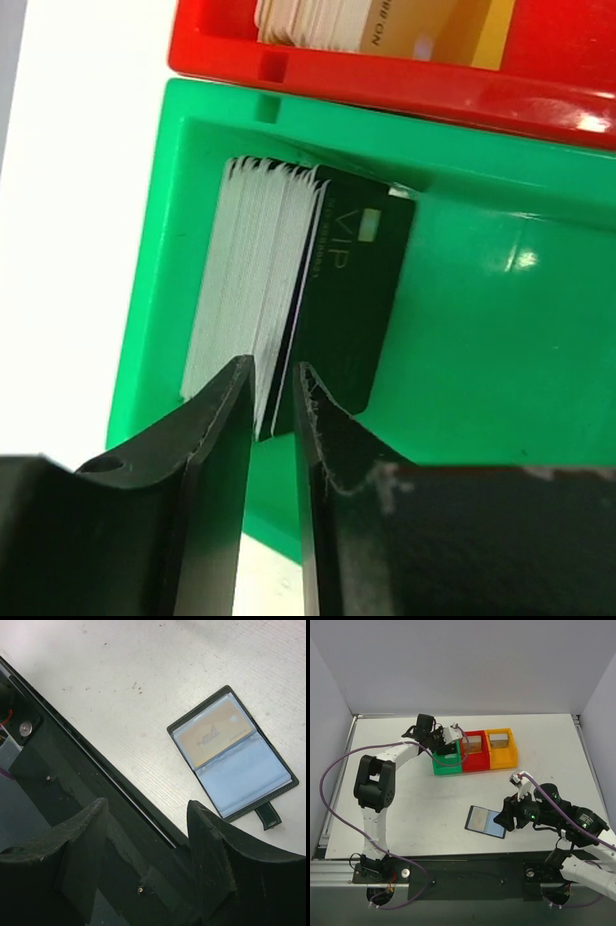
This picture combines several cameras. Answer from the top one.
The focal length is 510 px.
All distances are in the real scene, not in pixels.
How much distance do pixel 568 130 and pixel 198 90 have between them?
0.089m

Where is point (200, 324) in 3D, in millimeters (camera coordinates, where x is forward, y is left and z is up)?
(166, 36, -5)

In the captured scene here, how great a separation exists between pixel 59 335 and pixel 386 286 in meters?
0.188

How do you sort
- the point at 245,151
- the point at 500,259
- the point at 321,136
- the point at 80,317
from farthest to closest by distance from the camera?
the point at 80,317 > the point at 500,259 > the point at 245,151 > the point at 321,136

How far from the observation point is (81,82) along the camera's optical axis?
24.8 centimetres

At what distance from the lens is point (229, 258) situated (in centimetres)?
15.9

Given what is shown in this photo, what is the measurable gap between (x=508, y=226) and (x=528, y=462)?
0.084 m

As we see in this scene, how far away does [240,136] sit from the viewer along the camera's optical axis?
14.4cm

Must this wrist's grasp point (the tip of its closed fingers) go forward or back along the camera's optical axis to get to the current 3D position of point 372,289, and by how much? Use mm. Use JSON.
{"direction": "forward", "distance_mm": 34}

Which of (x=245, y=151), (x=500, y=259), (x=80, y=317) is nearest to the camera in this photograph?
(x=245, y=151)

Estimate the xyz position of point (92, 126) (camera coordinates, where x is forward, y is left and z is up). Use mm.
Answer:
(247, 107, 91)

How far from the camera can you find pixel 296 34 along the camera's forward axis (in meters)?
0.141

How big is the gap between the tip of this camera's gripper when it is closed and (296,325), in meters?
0.016

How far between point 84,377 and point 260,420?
15.2 centimetres

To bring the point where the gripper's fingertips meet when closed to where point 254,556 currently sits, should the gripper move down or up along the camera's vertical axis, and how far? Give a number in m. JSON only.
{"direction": "down", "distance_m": 0.100}

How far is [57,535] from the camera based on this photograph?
1.40 inches

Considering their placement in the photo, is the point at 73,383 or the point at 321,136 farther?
the point at 73,383

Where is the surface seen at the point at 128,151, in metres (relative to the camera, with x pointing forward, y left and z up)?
(0.241, 0.087, 0.076)

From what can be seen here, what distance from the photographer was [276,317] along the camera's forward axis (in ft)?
0.511

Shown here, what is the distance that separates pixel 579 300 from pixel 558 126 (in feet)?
0.287

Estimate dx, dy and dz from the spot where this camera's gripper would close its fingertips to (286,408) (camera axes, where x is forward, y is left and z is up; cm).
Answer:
(1.3, -0.4, -1.4)

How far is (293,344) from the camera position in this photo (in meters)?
0.156

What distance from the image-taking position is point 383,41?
0.463ft

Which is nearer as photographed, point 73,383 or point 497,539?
point 497,539

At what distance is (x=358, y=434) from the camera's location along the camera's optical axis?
0.091 metres

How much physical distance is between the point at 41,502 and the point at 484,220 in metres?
0.172

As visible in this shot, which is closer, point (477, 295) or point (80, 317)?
point (477, 295)
